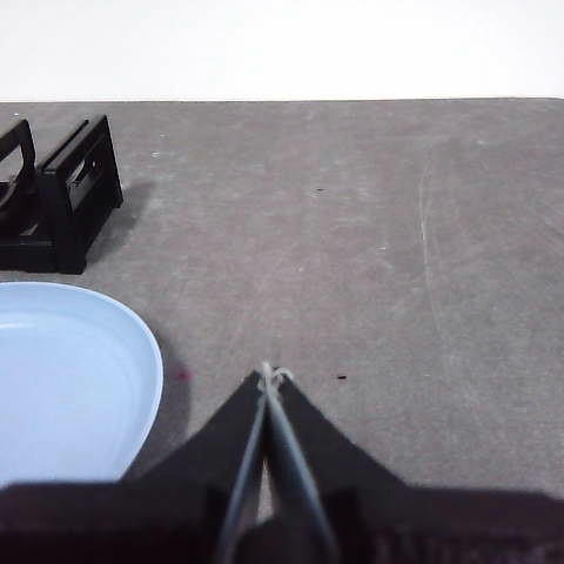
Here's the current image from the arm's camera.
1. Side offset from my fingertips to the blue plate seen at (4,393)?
0.143 m to the left
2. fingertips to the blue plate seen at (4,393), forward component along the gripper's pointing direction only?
0.128 m
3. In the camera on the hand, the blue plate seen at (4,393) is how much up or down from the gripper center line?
0.087 m down
